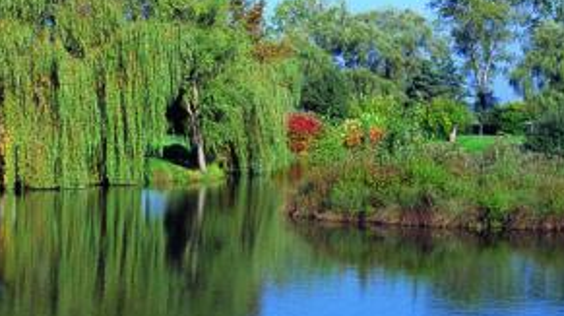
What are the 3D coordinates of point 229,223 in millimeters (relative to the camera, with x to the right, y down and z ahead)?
(-1140, 1435, 26424)

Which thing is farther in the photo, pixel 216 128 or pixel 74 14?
pixel 216 128

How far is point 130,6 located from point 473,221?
531 inches

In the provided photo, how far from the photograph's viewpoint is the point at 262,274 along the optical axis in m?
19.0

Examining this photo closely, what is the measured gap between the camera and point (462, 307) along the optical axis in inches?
649

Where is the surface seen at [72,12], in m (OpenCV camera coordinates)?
(-5.62, -3.91, 32.39)

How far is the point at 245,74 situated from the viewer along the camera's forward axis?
40.0 metres

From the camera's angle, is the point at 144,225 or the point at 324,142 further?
the point at 324,142

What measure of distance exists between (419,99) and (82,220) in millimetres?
51011

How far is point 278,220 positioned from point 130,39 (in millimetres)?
8136

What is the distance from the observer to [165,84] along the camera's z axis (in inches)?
1310

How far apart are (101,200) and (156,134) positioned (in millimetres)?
4065

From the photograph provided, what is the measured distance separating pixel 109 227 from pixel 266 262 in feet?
17.6

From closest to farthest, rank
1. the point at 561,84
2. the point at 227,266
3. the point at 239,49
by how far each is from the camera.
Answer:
the point at 227,266
the point at 239,49
the point at 561,84

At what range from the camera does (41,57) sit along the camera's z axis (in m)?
31.1

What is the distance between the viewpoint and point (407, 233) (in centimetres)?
2455

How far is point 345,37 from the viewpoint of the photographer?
250 ft

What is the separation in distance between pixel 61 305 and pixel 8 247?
18.8 ft

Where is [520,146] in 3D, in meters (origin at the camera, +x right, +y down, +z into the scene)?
(6.43, -0.31, 33.51)

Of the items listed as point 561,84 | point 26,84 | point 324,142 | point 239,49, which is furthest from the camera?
point 561,84

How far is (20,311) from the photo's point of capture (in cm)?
1508

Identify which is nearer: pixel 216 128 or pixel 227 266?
pixel 227 266

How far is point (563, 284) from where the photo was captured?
18631mm
